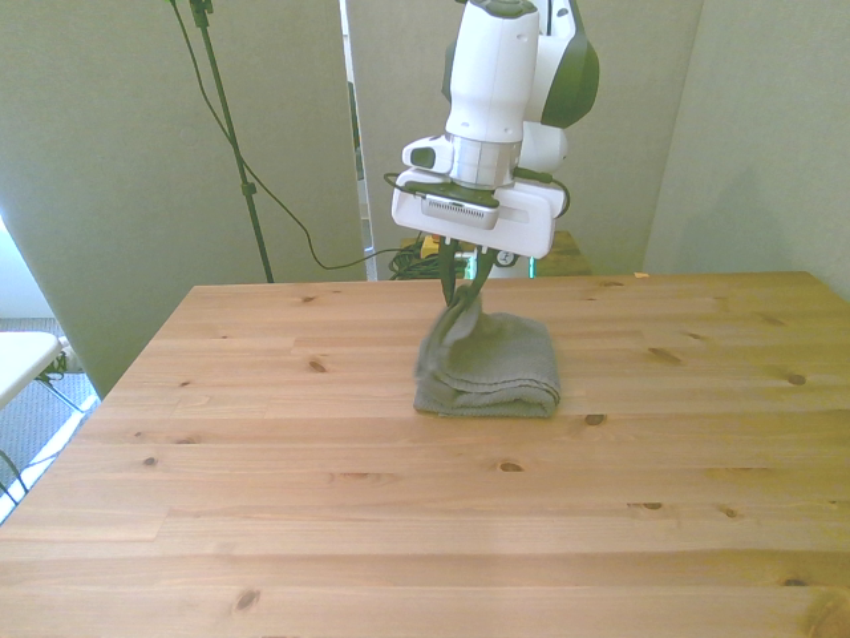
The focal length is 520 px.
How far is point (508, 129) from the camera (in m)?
0.548
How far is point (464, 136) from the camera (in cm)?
55.7
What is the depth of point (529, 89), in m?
0.539
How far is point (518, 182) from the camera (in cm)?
59.1
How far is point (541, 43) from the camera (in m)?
0.589
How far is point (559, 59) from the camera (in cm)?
58.3
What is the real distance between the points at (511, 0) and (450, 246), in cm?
26.8
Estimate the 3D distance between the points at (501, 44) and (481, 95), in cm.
4.8
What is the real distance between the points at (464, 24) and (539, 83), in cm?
11.7
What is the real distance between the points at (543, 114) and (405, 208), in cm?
19.7
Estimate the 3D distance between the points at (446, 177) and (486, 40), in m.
0.150
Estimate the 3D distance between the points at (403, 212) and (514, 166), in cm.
14.8
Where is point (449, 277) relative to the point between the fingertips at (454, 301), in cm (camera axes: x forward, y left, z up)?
-2.6, 0.8, 3.0
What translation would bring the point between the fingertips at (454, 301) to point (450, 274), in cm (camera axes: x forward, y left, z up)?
-2.8, 0.7, 3.3
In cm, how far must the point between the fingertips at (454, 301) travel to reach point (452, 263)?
5.9
